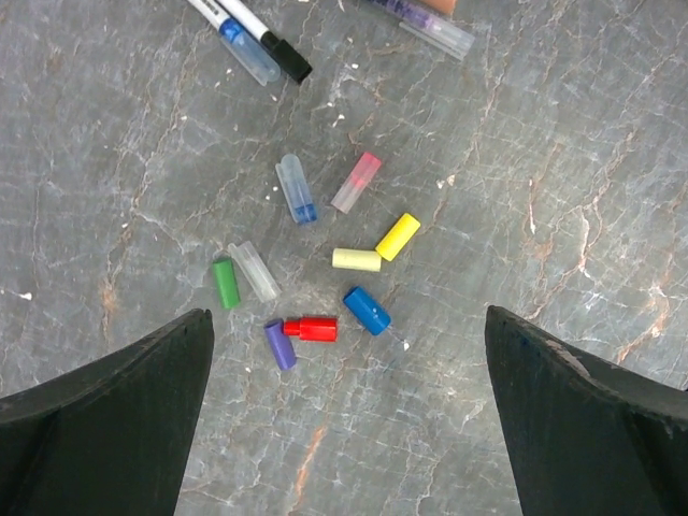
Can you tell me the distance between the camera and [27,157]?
0.303m

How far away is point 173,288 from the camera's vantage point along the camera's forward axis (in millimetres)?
309

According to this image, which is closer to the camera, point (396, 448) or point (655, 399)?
point (655, 399)

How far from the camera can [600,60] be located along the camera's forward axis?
27.5 centimetres

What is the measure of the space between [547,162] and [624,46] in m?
0.081

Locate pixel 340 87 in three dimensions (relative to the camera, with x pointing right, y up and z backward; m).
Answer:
(-0.002, 0.105, -0.286)

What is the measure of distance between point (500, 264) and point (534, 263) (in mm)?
22

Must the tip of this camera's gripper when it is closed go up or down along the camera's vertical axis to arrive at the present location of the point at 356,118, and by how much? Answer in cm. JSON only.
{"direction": "up", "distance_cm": 10.5}

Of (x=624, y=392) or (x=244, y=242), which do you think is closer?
(x=624, y=392)

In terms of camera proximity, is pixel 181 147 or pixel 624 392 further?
pixel 181 147

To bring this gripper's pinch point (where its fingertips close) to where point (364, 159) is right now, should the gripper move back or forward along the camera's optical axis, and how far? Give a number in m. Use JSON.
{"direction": "forward", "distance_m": 0.135}

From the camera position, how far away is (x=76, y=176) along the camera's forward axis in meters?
0.303

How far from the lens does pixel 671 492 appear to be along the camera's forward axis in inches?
2.40

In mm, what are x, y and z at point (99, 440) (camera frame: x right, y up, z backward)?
(-43, -32, -82)

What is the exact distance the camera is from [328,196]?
0.970 ft

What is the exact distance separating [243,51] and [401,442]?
0.890 feet

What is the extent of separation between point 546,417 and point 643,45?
274 mm

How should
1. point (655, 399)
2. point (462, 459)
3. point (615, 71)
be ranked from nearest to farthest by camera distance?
point (655, 399), point (615, 71), point (462, 459)

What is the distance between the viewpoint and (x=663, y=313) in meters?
0.293

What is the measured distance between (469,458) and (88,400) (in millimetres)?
289

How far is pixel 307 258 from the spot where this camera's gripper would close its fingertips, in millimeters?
155

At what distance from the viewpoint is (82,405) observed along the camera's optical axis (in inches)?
3.05

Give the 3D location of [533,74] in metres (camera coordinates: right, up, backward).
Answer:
(0.115, 0.111, -0.279)

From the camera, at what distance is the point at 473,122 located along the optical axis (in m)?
0.284

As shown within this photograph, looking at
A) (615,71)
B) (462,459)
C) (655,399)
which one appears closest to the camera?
(655,399)

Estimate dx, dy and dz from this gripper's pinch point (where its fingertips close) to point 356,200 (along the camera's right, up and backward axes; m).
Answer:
(0.007, 0.055, -0.140)

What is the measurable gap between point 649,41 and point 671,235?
11.9 cm
